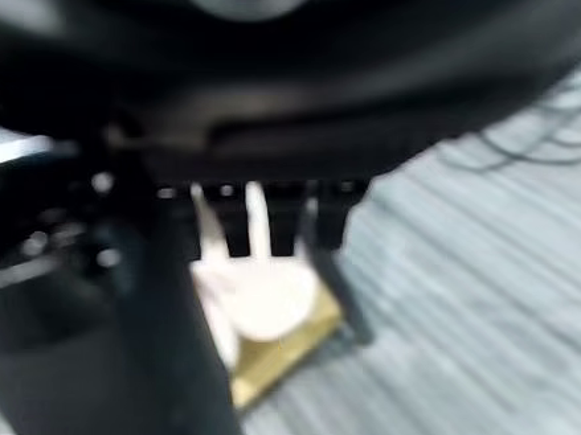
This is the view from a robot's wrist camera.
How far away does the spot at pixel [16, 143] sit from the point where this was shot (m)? That's 0.066 m.
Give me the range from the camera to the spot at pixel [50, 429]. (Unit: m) I'd estimate 0.073 m.
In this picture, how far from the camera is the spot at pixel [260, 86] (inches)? Approximately 2.1 in.
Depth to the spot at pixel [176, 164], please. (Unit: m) Roughly 0.069 m.
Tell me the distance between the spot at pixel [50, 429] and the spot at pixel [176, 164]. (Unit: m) About 0.058 m, straight-line.
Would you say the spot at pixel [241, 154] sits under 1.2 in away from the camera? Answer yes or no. No.
